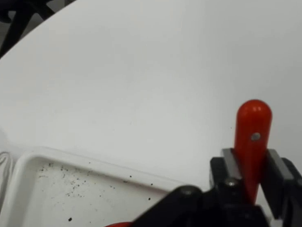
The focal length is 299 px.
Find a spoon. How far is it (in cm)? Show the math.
Pixel: (253, 124)
Endpoints: (233, 147), (265, 152)
Span in the image = √((265 - 233)² + (152 - 147)²) = 32 px
Actual span ≈ 1.7 cm
Depth = focal length · actual span / span in the image = 299 · 1.7 / 32 = 15.9 cm
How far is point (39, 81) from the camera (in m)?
0.405
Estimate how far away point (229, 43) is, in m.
0.358
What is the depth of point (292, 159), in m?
0.319
